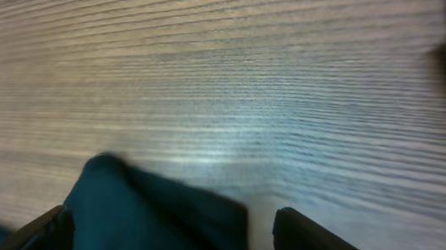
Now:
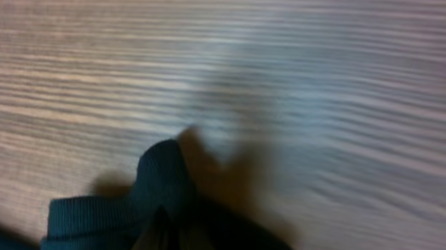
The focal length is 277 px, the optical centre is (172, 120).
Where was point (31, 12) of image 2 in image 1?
[78, 85]
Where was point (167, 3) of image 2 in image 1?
[169, 76]
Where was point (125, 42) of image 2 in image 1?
[142, 101]
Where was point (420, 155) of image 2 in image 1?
[338, 163]
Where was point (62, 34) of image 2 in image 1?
[99, 98]
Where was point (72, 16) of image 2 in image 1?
[107, 86]
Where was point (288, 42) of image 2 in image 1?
[247, 96]
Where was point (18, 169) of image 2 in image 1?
[64, 193]
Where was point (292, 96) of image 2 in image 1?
[253, 130]
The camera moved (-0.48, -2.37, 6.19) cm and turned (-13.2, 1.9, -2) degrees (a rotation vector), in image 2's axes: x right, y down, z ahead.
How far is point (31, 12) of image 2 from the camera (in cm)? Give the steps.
In image 1: (78, 85)
Lens distortion: small
Corrected for the turn = (78, 85) rotated by (13.2, -1.9, 2) degrees = (64, 12)
Parallax in x = 64 − 31 = 33 px
Pixels from centre = 64 − 172 = -108 px
Depth = (focal length × move right − pixels from centre × move ahead) ÷ parallax = (277 × (-0.48) − (-108) × 6.19) ÷ 33 = (-132.96 − (-668.52)) ÷ 33 = 535.56 ÷ 33 = 16.2 cm
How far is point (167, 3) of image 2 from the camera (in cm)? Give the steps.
In image 1: (169, 76)
Lens distortion: small
Corrected for the turn = (169, 76) rotated by (13.2, -1.9, 2) degrees = (162, 6)
Parallax in x = 162 − 167 = -5 px, too small to triangulate
Estimated depth ≈ 13.6 cm
